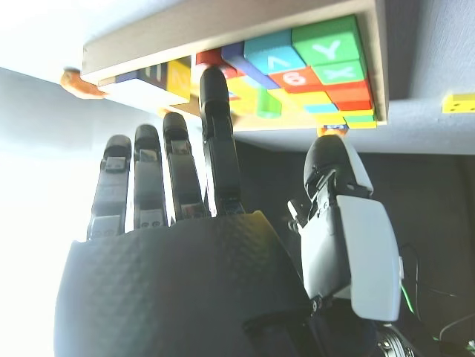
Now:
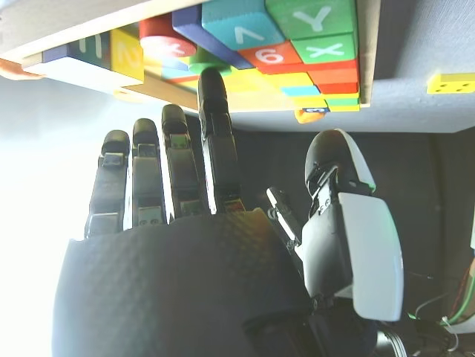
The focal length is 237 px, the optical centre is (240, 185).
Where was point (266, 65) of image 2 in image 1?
[291, 86]
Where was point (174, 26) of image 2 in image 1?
[223, 57]
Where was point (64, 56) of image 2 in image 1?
[134, 77]
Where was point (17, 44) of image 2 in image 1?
[99, 70]
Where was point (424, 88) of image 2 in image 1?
[440, 107]
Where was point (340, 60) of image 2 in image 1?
[352, 81]
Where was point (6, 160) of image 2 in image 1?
[61, 167]
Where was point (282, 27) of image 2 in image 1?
[304, 56]
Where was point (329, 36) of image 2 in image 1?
[341, 62]
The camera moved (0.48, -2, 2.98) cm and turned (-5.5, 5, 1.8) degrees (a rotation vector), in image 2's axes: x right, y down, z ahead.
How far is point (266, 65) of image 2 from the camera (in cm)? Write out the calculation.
In image 1: (291, 86)
Lens distortion: small
Without the rotation = (291, 86) rotated by (5.5, -5, -1.8) degrees = (268, 58)
Disparity in y = 58 - 65 = -7 px, too small to triangulate
Depth by eye ≈ 14.8 cm
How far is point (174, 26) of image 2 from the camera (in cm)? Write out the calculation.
In image 1: (223, 57)
Lens distortion: small
Without the rotation = (223, 57) rotated by (5.5, -5, -1.8) degrees = (196, 25)
Disparity in x = 196 - 174 = 22 px
Pixels from centre = 196 - 240 = -44 px
Depth = (focal length × move right - pixels from centre × move ahead) / disparity = (237 × 0.48 - (-44) × 2.98) / 22 = (113.76 - (-131.12)) / 22 = 244.88 / 22 = 11.1 cm
